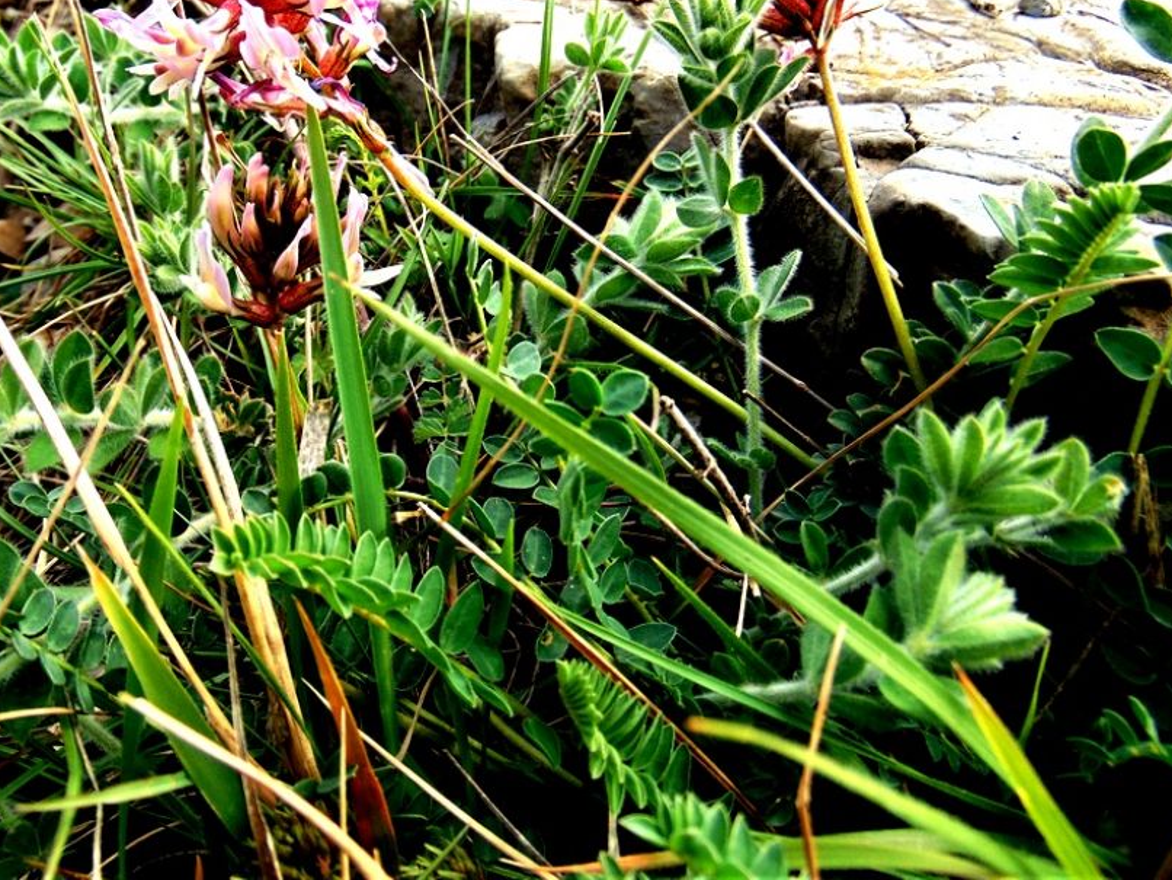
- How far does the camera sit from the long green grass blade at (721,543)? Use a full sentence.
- Judging by eye, the long green grass blade at (721,543) is 0.222m from the camera.
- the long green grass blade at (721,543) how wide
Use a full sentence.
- The long green grass blade at (721,543) is approximately 0.005m in width.
